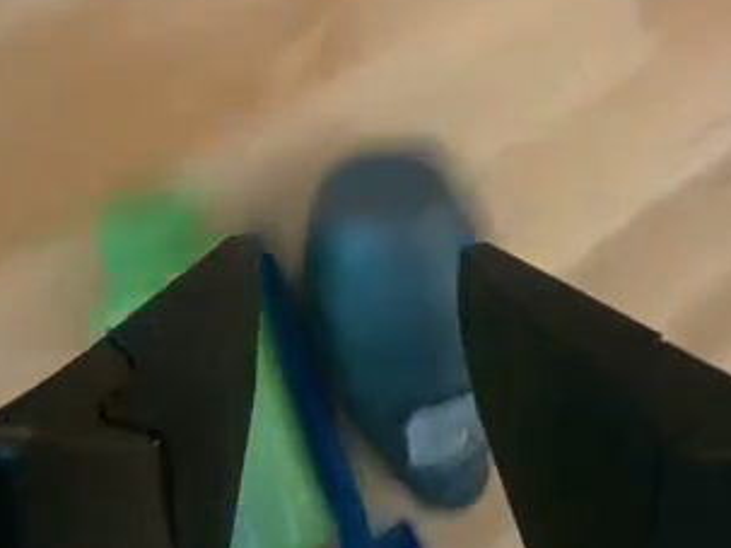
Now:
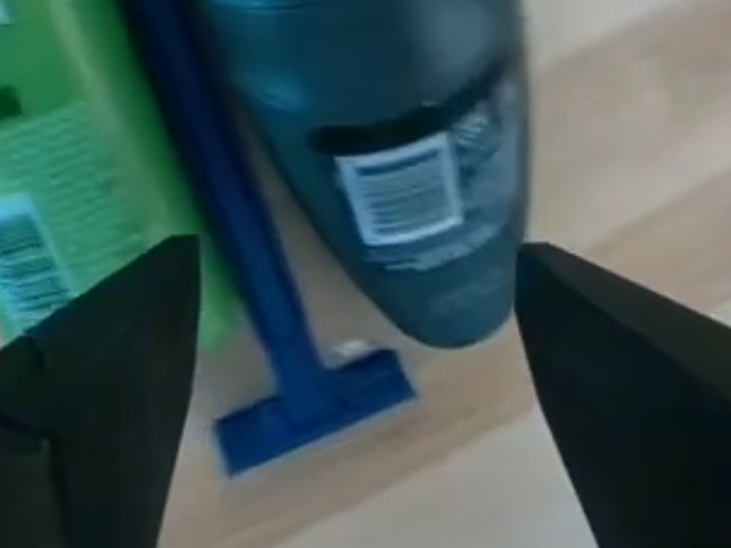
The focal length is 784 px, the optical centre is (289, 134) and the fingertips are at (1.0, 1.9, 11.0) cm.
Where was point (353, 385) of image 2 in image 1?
[386, 547]
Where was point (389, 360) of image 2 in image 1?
[405, 531]
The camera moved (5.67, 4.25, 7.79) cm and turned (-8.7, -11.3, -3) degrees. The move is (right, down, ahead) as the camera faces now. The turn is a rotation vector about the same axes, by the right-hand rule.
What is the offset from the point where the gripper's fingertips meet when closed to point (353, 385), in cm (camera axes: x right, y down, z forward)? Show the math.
Same point in image 1: (386, 547)
Lens distortion: small
With the camera's turn undone = (386, 547) rotated by (8.7, 11.3, 3) degrees = (519, 426)
Disparity in x = 519 − 353 = 166 px
Pixels from centre = 519 − 289 = 230 px
Depth = (focal length × move right − pixels from centre × move ahead) ÷ disparity = (784 × 5.67 − 230 × 7.79) ÷ 166 = (4445.28 − 1791.7) ÷ 166 = 2653.58 ÷ 166 = 16.0 cm
Right of the camera = (x − centre x) × depth ÷ focal length = (353 − 289) × 16.0 ÷ 784 = 1.3 cm
Down from the camera = (y − centre y) × depth ÷ focal length = (385 − 134) × 16.0 ÷ 784 = 5.1 cm
From the fingertips = (right, down, depth) − fingertips = (1.3, 5.1, 16.0) − (1.0, 1.9, 11.0) = (0.3, 3.2, 5.0) cm
If I closed now, would that point be between the fingertips? no
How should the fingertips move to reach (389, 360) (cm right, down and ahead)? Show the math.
Same point in image 1: (405, 531)
Lens distortion: small
With the camera's turn undone = (405, 531) rotated by (8.7, 11.3, 3) degrees = (539, 414)
Disparity in x = 539 − 389 = 150 px
Pixels from centre = 539 − 289 = 250 px
Depth = (focal length × move right − pixels from centre × move ahead) ÷ disparity = (784 × 5.67 − 250 × 7.79) ÷ 150 = (4445.28 − 1947.5) ÷ 150 = 2497.78 ÷ 150 = 16.7 cm
Right of the camera = (x − centre x) × depth ÷ focal length = (389 − 289) × 16.7 ÷ 784 = 2.1 cm
Down from the camera = (y − centre y) × depth ÷ focal length = (360 − 134) × 16.7 ÷ 784 = 4.8 cm
From the fingertips = (right, down, depth) − fingertips = (2.1, 4.8, 16.7) − (1.0, 1.9, 11.0) = (1.1, 2.9, 5.7) cm
If I closed now, would that point be between the fingertips? no
